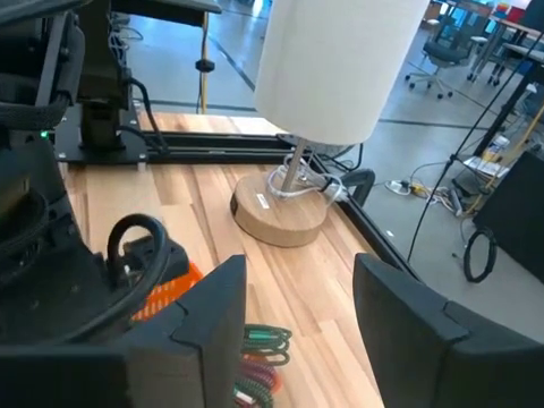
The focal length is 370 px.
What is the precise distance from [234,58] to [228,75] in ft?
1.81

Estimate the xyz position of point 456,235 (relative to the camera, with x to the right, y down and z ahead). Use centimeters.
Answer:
(116.6, 19.7, 232.8)

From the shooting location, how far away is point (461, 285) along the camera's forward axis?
195.0 centimetres

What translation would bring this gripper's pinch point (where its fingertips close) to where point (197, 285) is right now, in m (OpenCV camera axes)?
(-0.026, -0.001, -0.028)

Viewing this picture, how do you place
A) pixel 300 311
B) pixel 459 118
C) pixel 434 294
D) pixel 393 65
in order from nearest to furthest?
pixel 434 294, pixel 393 65, pixel 300 311, pixel 459 118

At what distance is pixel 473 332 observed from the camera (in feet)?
0.20

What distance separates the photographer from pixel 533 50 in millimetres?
2452

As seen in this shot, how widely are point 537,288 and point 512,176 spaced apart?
2.194 feet

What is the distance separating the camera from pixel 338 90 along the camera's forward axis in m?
0.38

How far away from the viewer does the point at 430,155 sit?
323.6 cm

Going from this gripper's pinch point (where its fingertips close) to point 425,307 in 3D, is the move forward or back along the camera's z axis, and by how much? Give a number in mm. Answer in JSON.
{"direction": "back", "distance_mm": 38}

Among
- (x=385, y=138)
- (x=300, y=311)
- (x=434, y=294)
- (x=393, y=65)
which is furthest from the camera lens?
(x=385, y=138)

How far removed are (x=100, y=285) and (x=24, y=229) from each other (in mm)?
47

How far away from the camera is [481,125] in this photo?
3.84 m

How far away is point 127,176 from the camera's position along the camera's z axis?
1.779 feet

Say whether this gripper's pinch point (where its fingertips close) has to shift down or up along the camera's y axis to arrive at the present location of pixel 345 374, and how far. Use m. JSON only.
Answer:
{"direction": "down", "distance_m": 0.159}

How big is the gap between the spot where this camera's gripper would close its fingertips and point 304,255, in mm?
407

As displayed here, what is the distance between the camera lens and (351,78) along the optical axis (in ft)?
1.23

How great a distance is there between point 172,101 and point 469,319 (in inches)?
115.03

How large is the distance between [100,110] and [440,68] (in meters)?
5.76

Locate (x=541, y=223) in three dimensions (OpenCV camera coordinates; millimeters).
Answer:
(1562, 115, 2129)

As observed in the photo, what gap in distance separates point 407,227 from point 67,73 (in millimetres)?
2289

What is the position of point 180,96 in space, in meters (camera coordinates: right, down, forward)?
(-0.711, -0.834, 2.854)

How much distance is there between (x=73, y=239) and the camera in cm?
21.5

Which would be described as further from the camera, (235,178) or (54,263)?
(235,178)

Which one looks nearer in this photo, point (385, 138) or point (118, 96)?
point (118, 96)

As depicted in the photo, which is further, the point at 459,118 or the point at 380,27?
the point at 459,118
